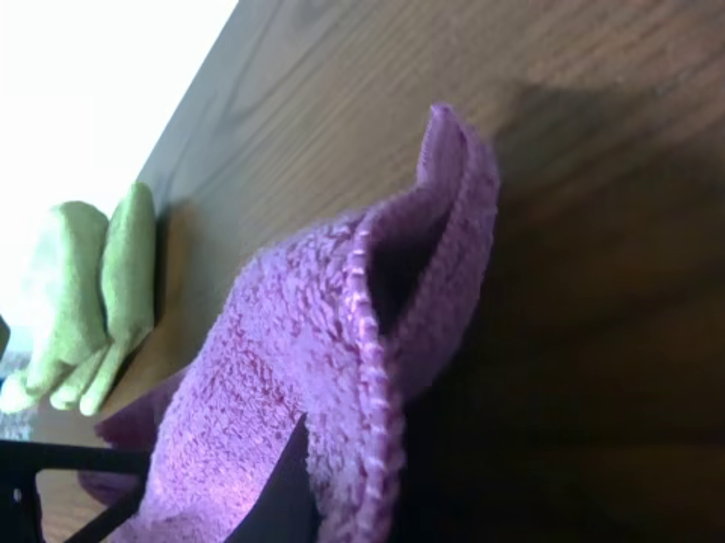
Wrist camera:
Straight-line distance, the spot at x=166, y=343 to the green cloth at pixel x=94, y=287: 0.075 m.
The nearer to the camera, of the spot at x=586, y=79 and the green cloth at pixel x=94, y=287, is the spot at x=586, y=79.
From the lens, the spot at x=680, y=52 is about 0.093 m away.
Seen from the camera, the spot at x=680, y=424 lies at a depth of 0.080 m.
